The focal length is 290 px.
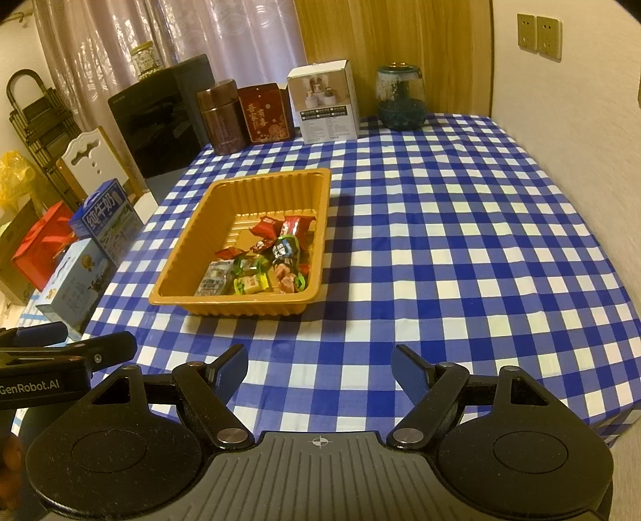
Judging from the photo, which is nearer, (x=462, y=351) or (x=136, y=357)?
(x=462, y=351)

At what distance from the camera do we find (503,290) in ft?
1.051

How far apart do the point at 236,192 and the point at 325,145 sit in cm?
28.0

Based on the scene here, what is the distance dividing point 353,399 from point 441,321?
0.427ft

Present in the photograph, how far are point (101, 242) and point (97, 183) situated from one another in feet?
2.028

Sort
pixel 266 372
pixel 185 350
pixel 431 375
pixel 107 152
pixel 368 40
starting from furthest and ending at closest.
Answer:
pixel 107 152 → pixel 368 40 → pixel 185 350 → pixel 266 372 → pixel 431 375

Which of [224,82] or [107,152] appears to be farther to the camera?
[107,152]

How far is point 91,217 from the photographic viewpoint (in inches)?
29.42

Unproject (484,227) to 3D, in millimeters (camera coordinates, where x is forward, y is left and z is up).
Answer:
(396, -245, 77)

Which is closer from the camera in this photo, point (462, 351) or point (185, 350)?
point (462, 351)

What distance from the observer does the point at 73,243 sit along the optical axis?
0.760 metres

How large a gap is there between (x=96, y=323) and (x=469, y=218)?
2.067 feet

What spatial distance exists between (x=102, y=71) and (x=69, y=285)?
152.8 centimetres

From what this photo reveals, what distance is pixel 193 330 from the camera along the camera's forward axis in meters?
0.365

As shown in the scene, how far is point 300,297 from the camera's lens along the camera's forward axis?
0.968 ft

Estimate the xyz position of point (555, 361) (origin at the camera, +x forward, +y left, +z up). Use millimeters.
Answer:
(245, -259, -90)

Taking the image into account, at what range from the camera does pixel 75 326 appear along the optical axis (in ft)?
2.165

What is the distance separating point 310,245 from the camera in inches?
17.20

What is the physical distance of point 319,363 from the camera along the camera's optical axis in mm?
309

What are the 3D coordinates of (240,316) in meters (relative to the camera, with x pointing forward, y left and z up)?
(0.368, 0.100, -0.047)

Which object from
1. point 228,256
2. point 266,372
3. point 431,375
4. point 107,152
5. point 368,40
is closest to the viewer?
point 431,375

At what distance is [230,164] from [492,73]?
75.0 cm

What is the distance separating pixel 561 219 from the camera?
0.377 m
